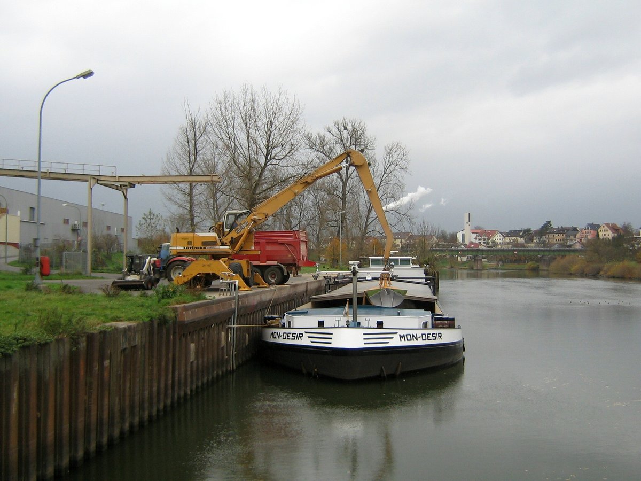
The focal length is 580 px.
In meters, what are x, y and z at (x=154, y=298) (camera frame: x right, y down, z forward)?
(-4.18, 1.46, 14.52)

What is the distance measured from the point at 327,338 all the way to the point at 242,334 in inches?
144

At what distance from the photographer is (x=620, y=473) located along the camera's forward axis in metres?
9.66

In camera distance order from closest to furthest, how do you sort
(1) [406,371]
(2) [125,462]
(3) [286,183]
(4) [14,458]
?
1. (4) [14,458]
2. (2) [125,462]
3. (1) [406,371]
4. (3) [286,183]

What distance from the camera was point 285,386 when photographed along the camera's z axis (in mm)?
15617

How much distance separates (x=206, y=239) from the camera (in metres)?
23.2

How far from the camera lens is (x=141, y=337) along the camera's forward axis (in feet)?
35.7

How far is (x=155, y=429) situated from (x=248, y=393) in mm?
4018

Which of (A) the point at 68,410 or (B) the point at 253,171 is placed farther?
(B) the point at 253,171

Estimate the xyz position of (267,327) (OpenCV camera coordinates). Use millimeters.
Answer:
(-1595, 2648, 17453)

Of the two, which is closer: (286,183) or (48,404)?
(48,404)

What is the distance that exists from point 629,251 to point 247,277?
6756 centimetres

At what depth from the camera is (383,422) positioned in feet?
41.6

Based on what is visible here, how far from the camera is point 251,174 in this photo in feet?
137

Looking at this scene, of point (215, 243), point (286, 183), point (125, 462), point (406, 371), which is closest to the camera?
point (125, 462)

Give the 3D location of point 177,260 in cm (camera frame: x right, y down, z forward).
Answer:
(-568, 77, 2280)

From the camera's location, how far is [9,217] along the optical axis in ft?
163

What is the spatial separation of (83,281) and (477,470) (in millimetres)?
21008

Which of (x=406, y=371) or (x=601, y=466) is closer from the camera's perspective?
(x=601, y=466)

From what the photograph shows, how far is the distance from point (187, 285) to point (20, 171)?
59.7ft

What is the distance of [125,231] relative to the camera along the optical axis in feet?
109

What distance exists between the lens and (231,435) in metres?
11.5

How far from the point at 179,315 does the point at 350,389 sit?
4985 millimetres
